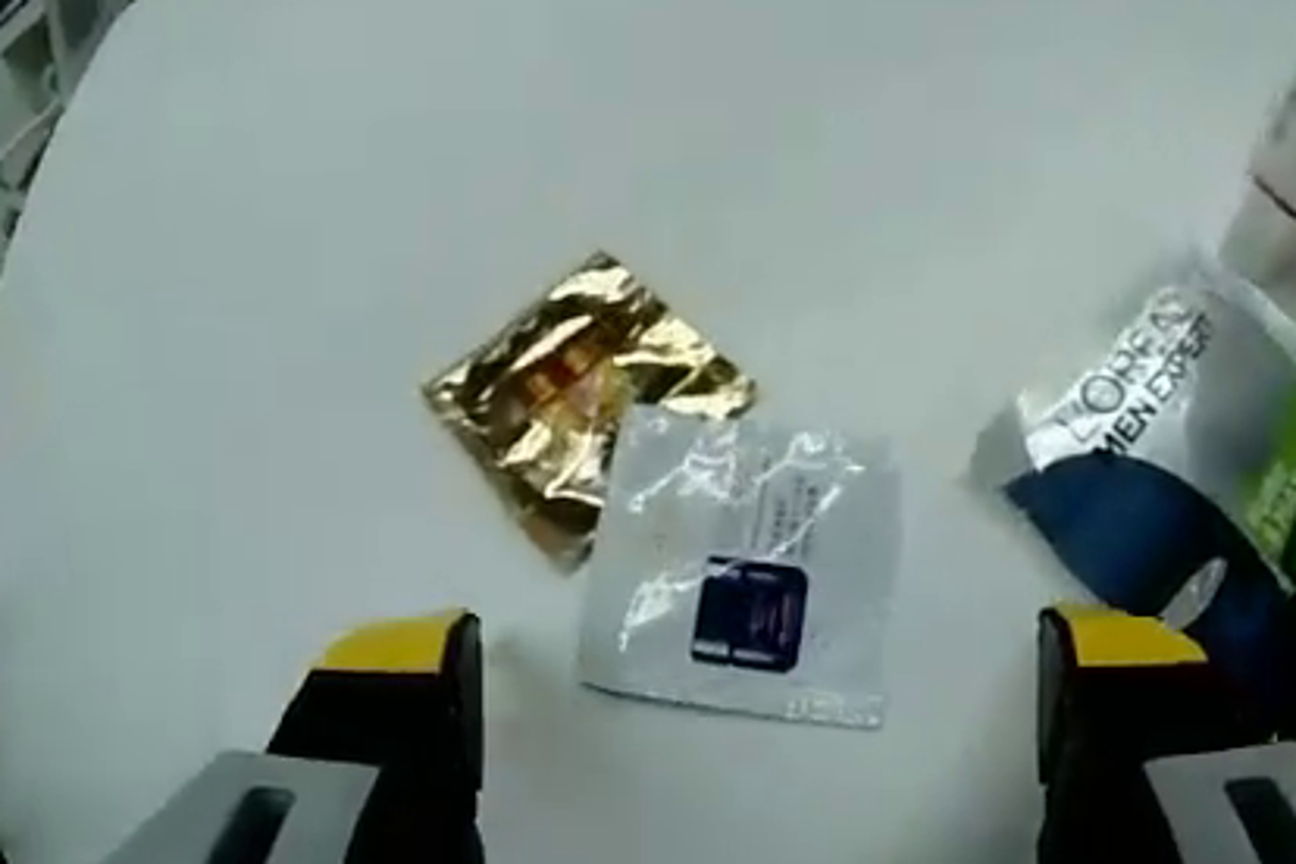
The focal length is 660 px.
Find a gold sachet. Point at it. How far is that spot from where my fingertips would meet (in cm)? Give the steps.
Where the fingertips would meet: pixel (727, 591), depth ~ 12.4 cm
Gold sachet: pixel (533, 402), depth ~ 15.6 cm
Forward = object depth - fingertip depth = 15.6 - 12.4 = 3.2 cm
Right of the fingertips ~ -4.8 cm
Down from the fingertips ~ -3.4 cm
Straight-line distance = sqrt(forward**2 + right**2 + down**2) = sqrt(3.2**2 + (-4.8)**2 + (-3.4)**2) = 6.7 cm
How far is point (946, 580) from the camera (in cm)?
12.9
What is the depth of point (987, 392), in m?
0.15
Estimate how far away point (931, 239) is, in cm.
18.1
